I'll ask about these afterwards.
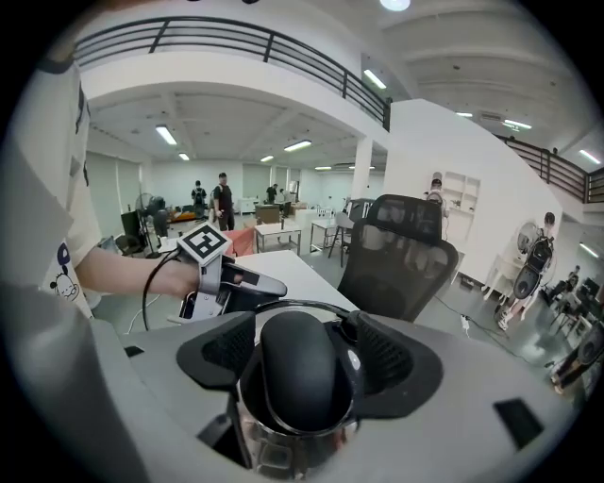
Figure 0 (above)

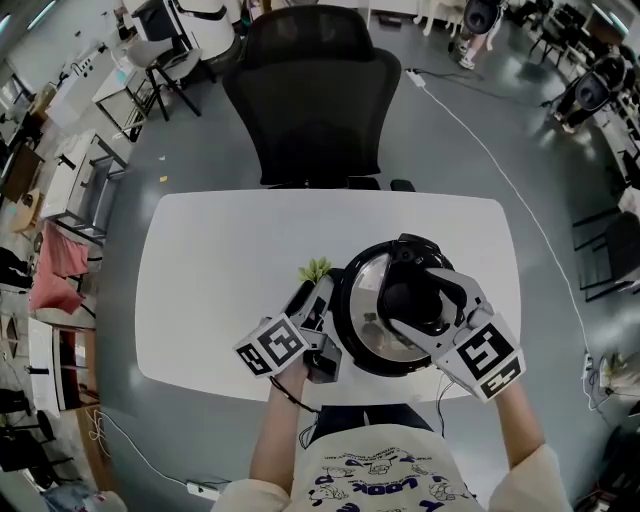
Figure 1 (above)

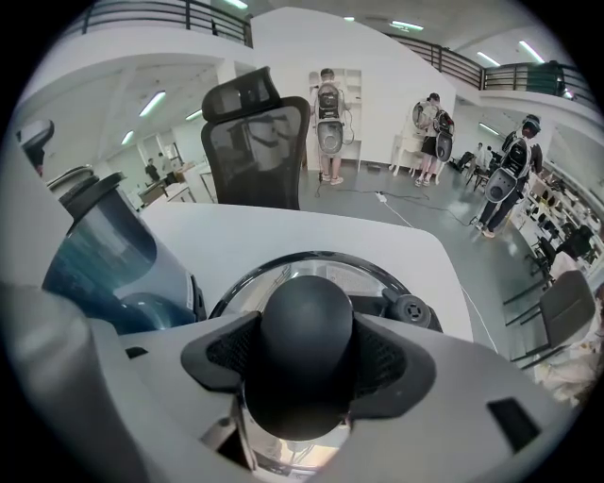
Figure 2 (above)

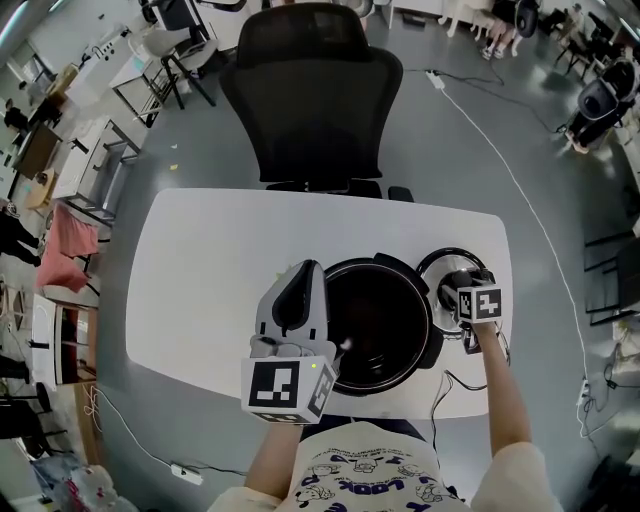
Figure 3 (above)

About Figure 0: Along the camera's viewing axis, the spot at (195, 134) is 2.51 metres out.
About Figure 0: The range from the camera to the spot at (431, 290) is 0.46 metres.
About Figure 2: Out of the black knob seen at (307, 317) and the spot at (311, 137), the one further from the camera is the spot at (311, 137).
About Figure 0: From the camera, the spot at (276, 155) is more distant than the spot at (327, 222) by 2.06 metres.
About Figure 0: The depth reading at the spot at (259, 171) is 5.13 metres.
